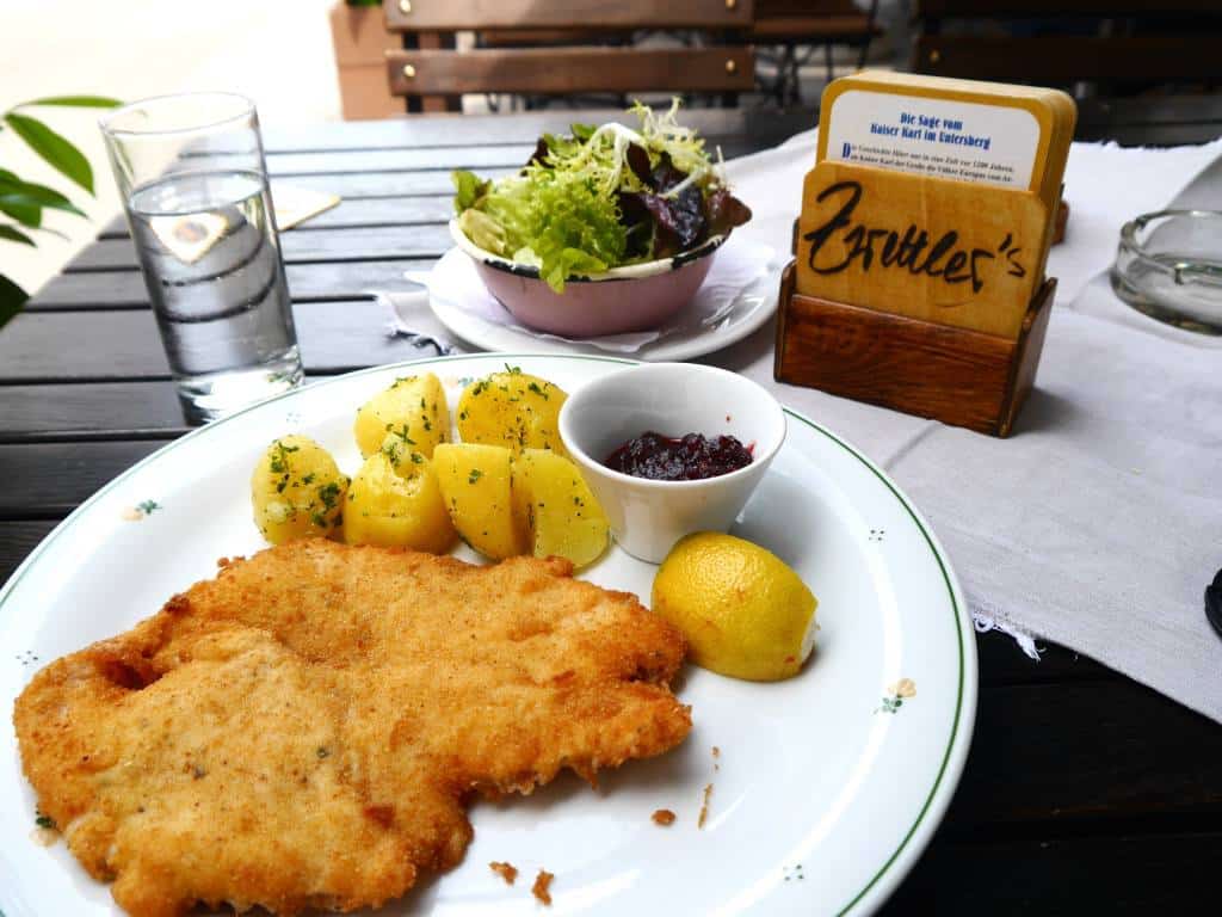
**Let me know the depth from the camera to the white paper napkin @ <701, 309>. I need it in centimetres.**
67.6 centimetres

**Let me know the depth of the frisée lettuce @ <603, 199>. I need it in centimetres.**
65.1 centimetres

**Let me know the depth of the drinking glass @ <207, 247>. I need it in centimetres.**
59.1 centimetres

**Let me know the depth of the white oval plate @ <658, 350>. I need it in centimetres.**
63.7 centimetres

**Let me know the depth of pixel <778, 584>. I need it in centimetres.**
47.5 centimetres

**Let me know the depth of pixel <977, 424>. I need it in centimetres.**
59.1 centimetres

